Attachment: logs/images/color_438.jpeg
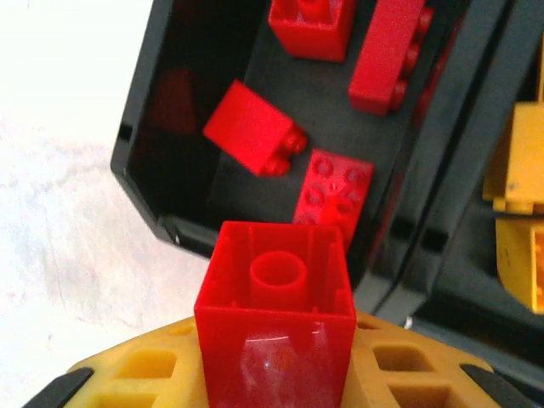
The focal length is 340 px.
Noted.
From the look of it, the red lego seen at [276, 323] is 6.2 centimeters from the camera.
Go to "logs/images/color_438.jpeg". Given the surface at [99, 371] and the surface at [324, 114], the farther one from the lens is the surface at [324, 114].
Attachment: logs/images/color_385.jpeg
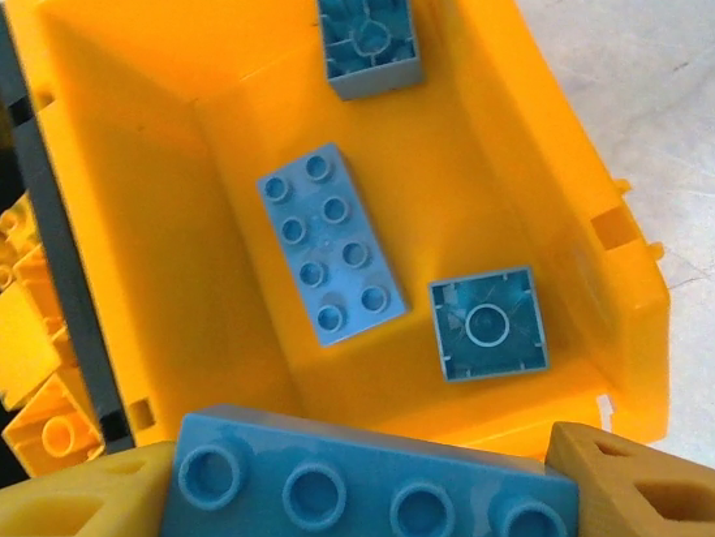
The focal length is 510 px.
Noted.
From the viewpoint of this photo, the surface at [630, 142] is 17.1 centimeters away.
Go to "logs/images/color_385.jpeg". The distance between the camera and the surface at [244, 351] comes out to 16.7 centimeters.
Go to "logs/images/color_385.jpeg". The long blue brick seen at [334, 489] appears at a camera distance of 7.0 centimeters.
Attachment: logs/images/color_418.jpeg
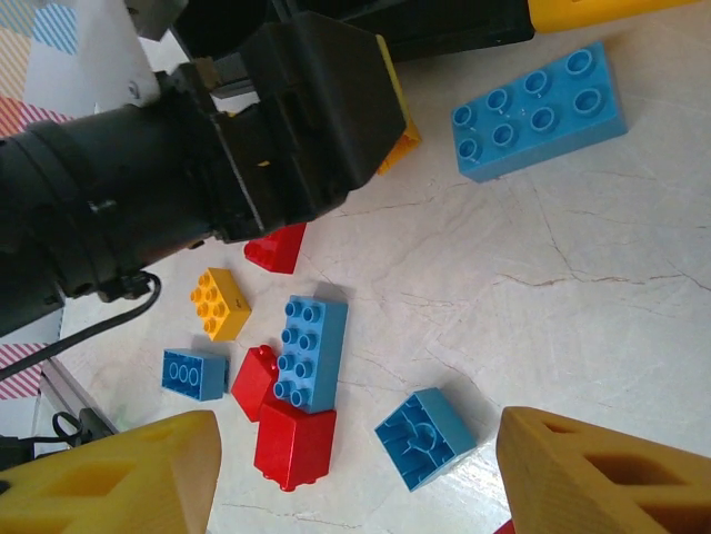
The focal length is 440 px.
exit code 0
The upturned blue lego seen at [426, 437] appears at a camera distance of 20.4 centimeters.
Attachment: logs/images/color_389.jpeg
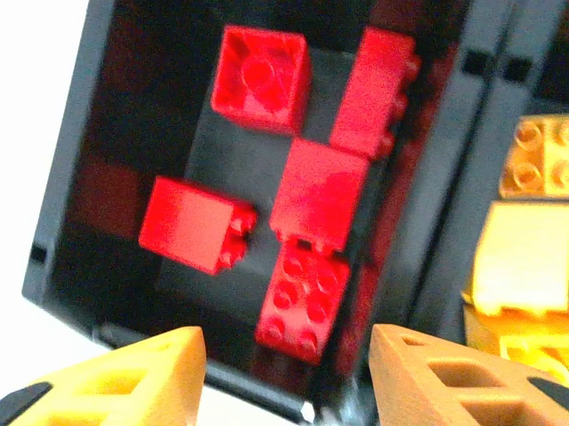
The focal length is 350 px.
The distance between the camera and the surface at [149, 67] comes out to 13.4 centimeters.
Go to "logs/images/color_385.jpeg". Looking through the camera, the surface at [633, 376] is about 11.4 centimeters away.
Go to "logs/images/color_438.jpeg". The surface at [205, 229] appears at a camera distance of 16.6 centimeters.
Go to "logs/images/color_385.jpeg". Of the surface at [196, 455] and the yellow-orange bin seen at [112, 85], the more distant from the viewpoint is the yellow-orange bin seen at [112, 85].
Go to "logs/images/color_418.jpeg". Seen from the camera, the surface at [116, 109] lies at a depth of 15.2 centimeters.
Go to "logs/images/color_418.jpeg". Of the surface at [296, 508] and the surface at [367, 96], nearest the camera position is the surface at [367, 96].
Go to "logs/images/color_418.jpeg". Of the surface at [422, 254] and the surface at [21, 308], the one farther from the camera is the surface at [422, 254].
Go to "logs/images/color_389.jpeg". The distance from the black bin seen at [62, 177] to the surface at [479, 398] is 12.6 centimeters.
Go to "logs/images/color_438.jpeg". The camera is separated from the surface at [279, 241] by 8.2 centimeters.
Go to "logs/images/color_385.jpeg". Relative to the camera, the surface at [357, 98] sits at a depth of 18.6 centimeters.
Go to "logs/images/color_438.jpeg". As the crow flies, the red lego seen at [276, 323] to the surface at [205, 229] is 11.0 centimeters.
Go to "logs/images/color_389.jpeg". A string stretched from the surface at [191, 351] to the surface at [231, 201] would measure 8.2 centimeters.
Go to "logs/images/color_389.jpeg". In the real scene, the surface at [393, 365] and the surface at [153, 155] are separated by 12.7 centimeters, point to point.
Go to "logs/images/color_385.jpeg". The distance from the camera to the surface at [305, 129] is 19.6 centimeters.
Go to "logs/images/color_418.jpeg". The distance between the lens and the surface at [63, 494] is 6.4 centimeters.
